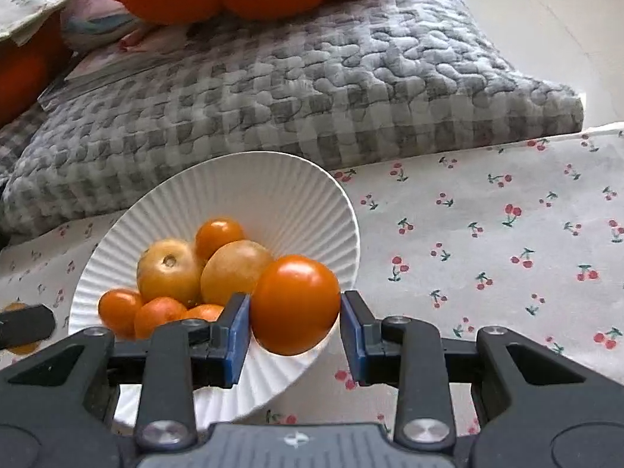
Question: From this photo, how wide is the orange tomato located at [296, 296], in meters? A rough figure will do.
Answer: 0.03 m

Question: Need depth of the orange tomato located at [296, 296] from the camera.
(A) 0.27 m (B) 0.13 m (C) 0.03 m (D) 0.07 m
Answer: (B) 0.13 m

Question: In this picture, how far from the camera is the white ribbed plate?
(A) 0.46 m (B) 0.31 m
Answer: (B) 0.31 m

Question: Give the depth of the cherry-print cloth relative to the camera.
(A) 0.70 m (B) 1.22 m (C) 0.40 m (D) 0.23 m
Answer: (D) 0.23 m

